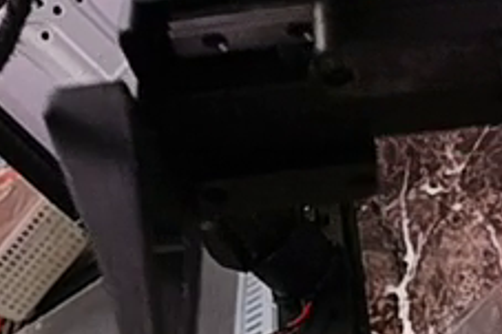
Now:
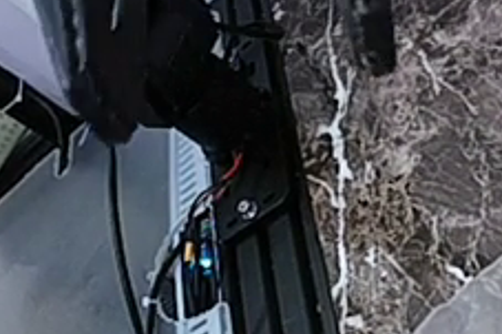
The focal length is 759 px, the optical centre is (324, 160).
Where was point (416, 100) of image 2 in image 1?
[482, 273]
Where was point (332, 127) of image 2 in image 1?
[400, 288]
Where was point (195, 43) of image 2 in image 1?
[281, 196]
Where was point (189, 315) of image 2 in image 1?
out of view
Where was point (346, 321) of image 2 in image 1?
out of view
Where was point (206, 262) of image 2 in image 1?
out of view
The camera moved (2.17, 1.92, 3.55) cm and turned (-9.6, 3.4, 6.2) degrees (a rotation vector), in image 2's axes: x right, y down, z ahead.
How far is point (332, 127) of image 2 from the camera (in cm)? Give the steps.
Same point in image 1: (400, 288)
Lens distortion: small
With the camera's turn undone = (400, 288) rotated by (9.6, -3.4, -6.2) degrees = (360, 153)
Disparity in x = 360 - 332 = 28 px
Pixels from centre = 360 - 324 = 36 px
Depth = (focal length × move right - pixels from centre × move ahead) / disparity = (759 × 2.17 - 36 × 3.55) / 28 = (1647.03 - 127.8) / 28 = 1519.23 / 28 = 54.3 cm
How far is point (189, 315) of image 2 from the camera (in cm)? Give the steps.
Same point in image 1: out of view, so can't triangulate
Estimated depth ≈ 52.5 cm
